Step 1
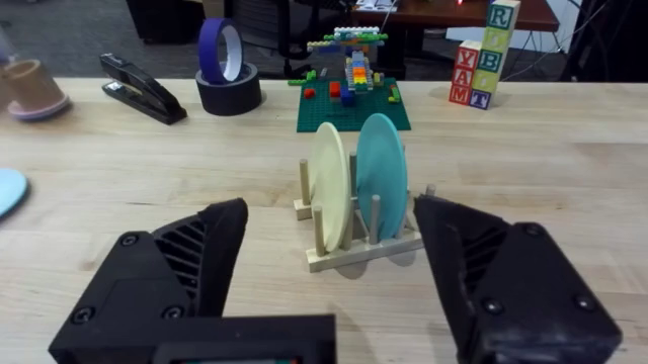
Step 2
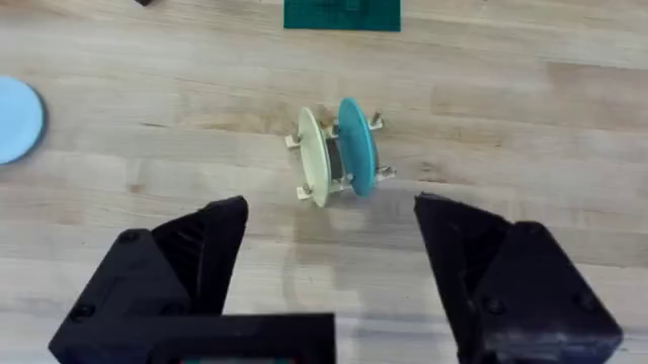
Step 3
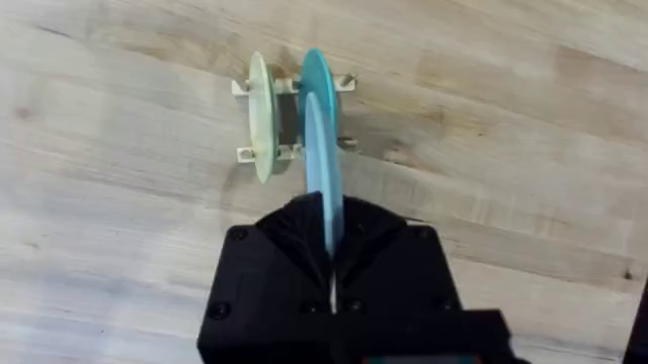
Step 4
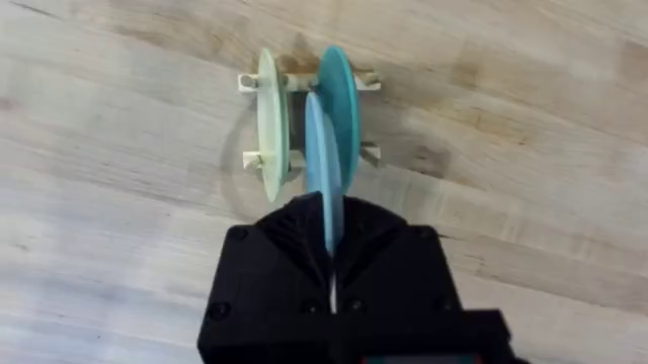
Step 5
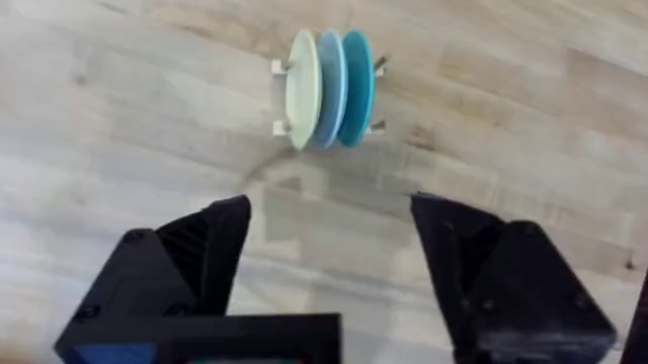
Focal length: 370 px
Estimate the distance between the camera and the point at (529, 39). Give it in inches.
18.2in
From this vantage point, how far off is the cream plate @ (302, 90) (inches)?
14.1in
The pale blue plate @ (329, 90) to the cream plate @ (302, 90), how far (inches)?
1.7in
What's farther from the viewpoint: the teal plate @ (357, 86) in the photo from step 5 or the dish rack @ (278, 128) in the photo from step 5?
the dish rack
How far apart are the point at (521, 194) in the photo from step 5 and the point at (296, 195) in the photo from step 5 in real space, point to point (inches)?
11.3in
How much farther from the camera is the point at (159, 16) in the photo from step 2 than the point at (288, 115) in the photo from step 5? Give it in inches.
3.3in
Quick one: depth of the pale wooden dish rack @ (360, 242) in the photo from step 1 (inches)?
13.6in
